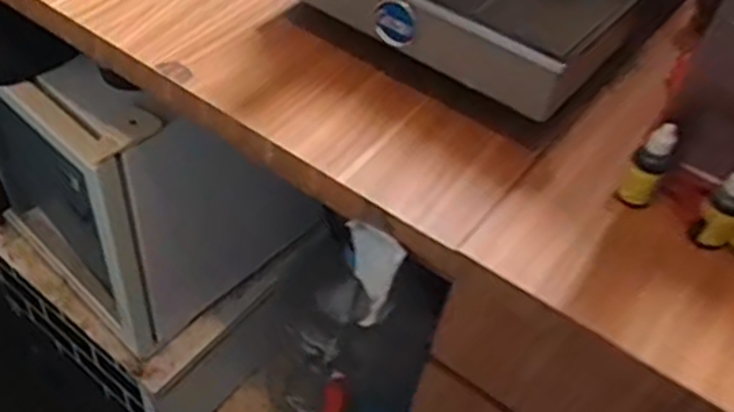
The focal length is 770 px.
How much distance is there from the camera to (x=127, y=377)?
1.34 m

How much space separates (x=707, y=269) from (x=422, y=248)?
0.23 metres

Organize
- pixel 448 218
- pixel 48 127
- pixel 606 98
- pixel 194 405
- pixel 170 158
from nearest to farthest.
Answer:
pixel 448 218
pixel 606 98
pixel 48 127
pixel 170 158
pixel 194 405

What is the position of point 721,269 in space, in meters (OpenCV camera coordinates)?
(0.288, 0.052, 0.684)

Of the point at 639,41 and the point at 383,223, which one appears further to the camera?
the point at 639,41

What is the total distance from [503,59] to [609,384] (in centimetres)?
28.4

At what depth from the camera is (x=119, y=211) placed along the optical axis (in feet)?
3.42

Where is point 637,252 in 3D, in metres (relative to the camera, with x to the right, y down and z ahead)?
(0.224, 0.038, 0.688)

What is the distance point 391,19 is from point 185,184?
71.2cm

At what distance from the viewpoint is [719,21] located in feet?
2.05

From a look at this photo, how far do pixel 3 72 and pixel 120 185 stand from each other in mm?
249

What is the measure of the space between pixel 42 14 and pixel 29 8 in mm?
35

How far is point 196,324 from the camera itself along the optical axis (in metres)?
1.38

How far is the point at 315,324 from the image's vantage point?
56.02 inches

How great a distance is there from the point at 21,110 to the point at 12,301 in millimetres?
724

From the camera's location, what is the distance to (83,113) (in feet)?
3.29

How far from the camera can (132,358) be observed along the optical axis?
52.18 inches

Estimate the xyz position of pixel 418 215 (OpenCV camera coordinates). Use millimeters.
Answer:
(42, 8, 677)

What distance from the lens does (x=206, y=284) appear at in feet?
4.61

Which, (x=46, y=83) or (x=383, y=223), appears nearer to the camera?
(x=383, y=223)

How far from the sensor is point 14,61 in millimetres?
1035

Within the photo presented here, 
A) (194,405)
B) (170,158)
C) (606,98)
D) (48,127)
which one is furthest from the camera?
(194,405)

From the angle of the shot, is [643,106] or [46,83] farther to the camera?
[46,83]
